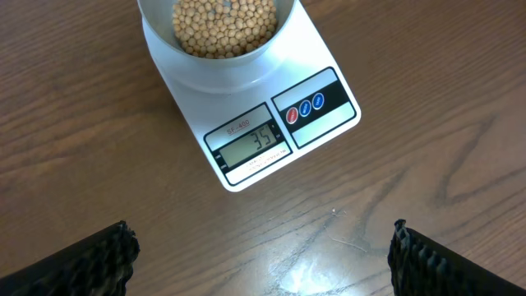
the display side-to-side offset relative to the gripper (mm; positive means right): -5
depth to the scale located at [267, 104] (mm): 251
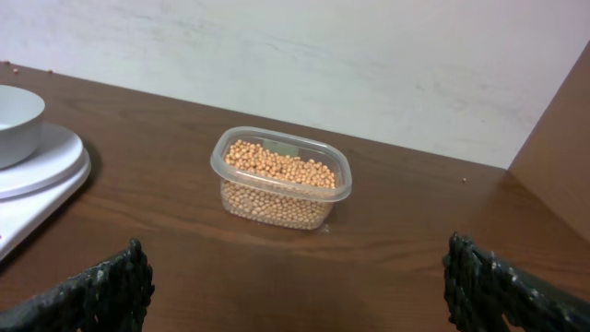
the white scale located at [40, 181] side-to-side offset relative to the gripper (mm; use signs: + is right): -235
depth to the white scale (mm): 275
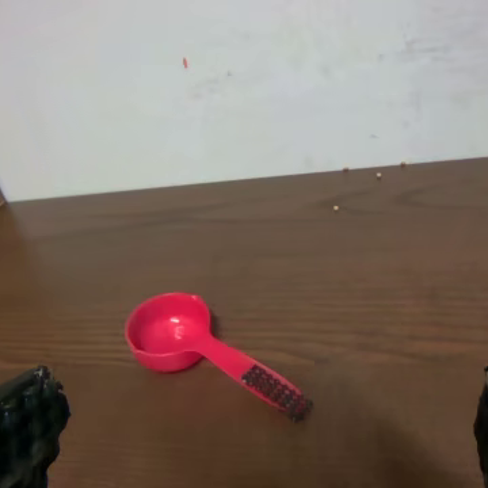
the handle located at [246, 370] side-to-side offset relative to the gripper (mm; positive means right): -19
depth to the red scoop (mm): 349
